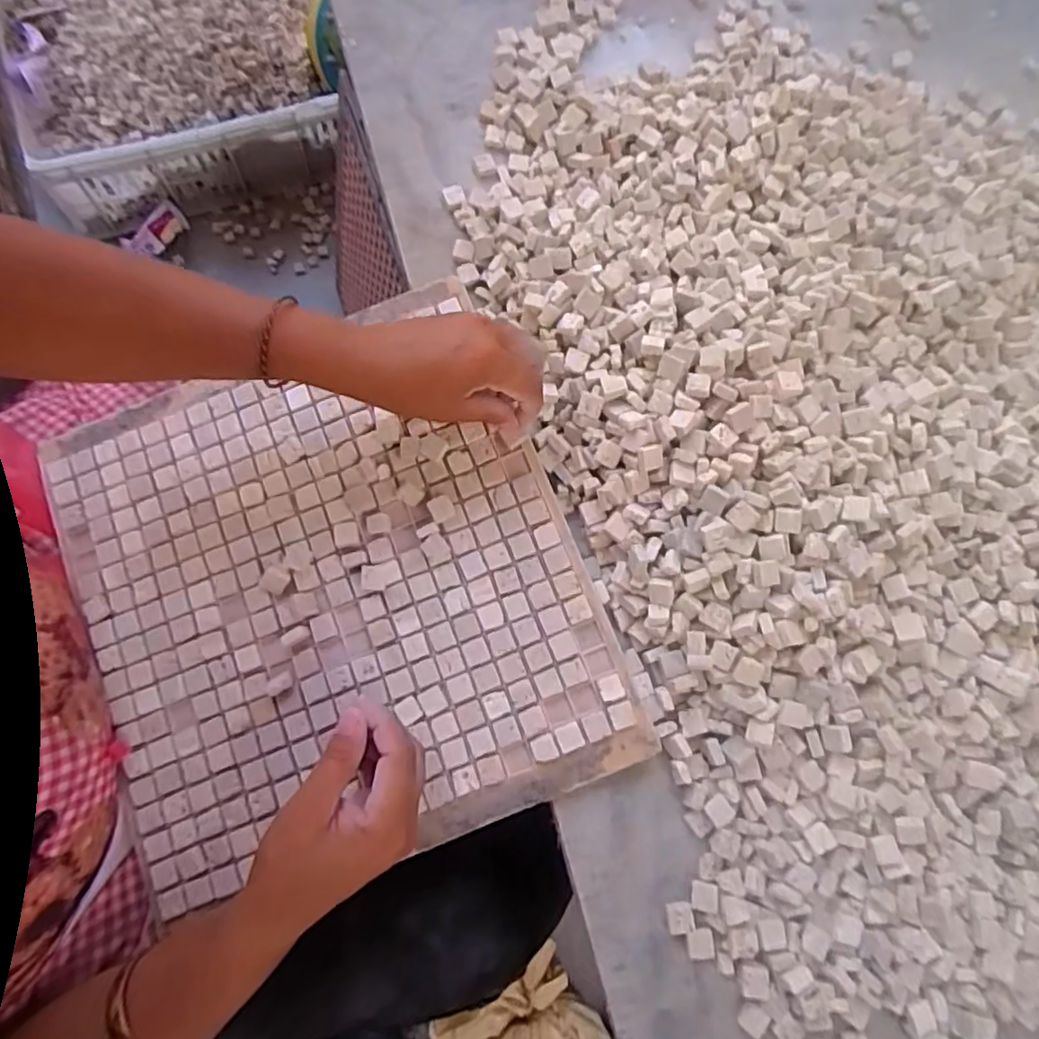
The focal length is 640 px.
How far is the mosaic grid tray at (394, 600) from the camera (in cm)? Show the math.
Endpoints: (102, 674), (576, 542)
Real size: about 32.1 cm
Size in the image = sqrt((576 - 102)^2 + (674 - 542)^2) = 492 px
Depth = focal length * real size / size in the image = 640 * 32.1 / 492 = 41.8 cm
